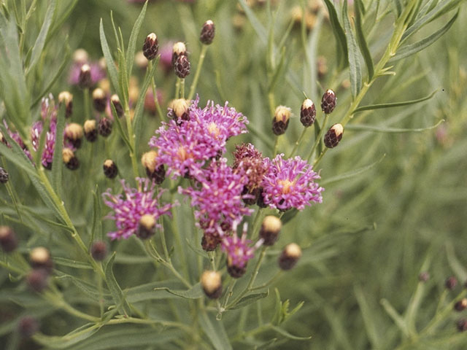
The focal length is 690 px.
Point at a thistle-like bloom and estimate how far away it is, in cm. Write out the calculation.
Position in the image: (218, 197)
Edge pixels: (216, 234), (221, 158)
Apparent size = sqrt((221 - 216)^2 + (234 - 158)^2) = 76 px
True size: about 2.3 cm
Distance = focal length * true size / apparent size = 690 * 2.3 / 76 = 20.9 cm
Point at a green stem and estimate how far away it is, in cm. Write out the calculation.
Position in the image: (197, 72)
Edge pixels: (190, 100), (205, 45)
Apparent size = sqrt((205 - 190)^2 + (100 - 45)^2) = 57 px
True size: about 2.1 cm
Distance = focal length * true size / apparent size = 690 * 2.1 / 57 = 25.4 cm
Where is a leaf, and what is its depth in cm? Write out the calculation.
Position in the image: (391, 129)
Edge pixels: (347, 129), (444, 120)
Apparent size = sqrt((444 - 347)^2 + (129 - 120)^2) = 97 px
True size: about 3.5 cm
Distance = focal length * true size / apparent size = 690 * 3.5 / 97 = 24.9 cm
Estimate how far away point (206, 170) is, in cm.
21.8
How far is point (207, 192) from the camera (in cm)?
21.0
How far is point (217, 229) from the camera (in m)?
0.210
